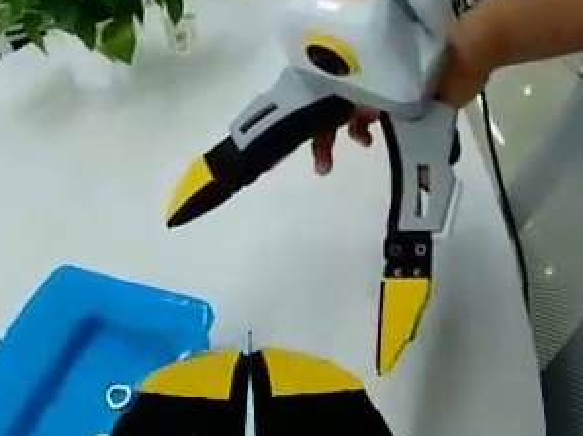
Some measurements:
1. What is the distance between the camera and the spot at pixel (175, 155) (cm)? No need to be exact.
48 cm.
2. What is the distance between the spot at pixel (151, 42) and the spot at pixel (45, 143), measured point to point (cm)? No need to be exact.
51 cm.
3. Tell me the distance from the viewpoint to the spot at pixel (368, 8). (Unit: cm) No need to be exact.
15 cm.
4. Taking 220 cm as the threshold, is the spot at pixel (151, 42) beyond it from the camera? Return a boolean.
False
